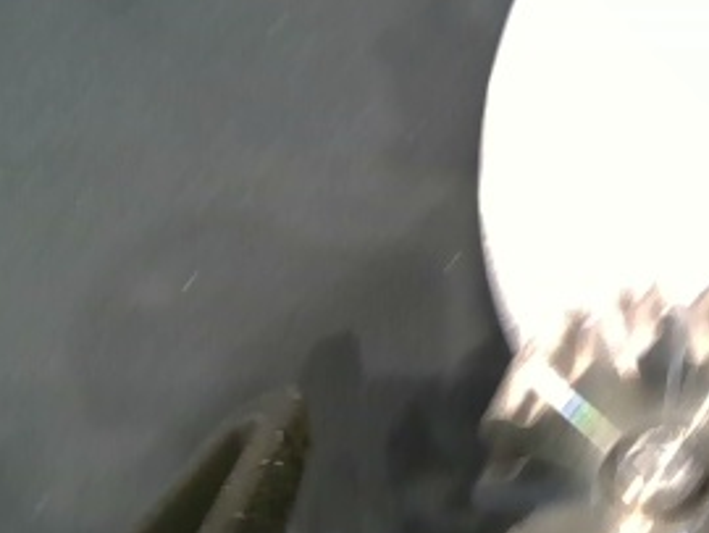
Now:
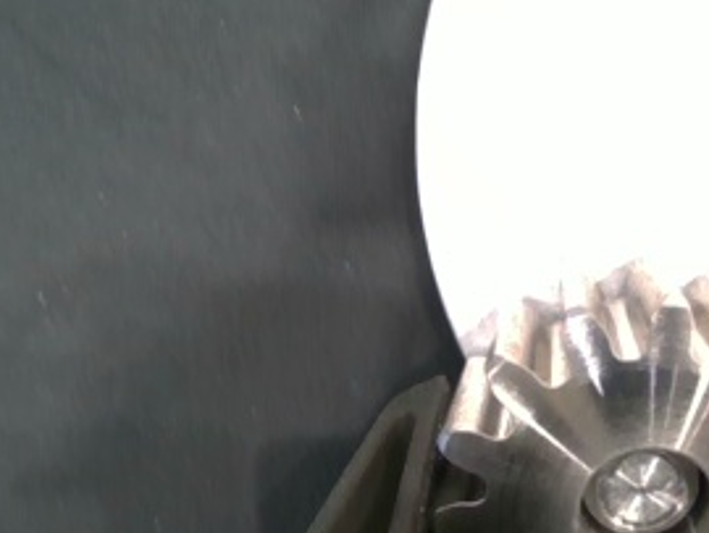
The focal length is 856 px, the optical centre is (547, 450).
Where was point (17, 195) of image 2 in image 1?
[173, 196]
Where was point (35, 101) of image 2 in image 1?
[193, 120]
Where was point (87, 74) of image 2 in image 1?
[237, 99]
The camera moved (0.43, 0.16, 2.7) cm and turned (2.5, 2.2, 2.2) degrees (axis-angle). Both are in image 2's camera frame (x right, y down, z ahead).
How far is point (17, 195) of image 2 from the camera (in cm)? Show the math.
Same point in image 1: (173, 196)
Lens distortion: small
Corrected for the turn = (173, 196) rotated by (-2.5, -2.2, -2.2) degrees = (129, 247)
Disparity in x = 129 − 17 = 112 px
Pixels from centre = 129 − 547 = -418 px
Depth = (focal length × move right − pixels from centre × move ahead) / disparity = (856 × 0.43 − (-418) × 2.7) / 112 = (368.08 − (-1128.6)) / 112 = 1496.68 / 112 = 13.4 cm
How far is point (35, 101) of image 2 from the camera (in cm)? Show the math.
Same point in image 1: (193, 120)
Lens distortion: small
Corrected for the turn = (193, 120) rotated by (-2.5, -2.2, -2.2) degrees = (148, 171)
Disparity in x = 148 − 35 = 113 px
Pixels from centre = 148 − 547 = -399 px
Depth = (focal length × move right − pixels from centre × move ahead) / disparity = (856 × 0.43 − (-399) × 2.7) / 113 = (368.08 − (-1077.3)) / 113 = 1445.38 / 113 = 12.8 cm
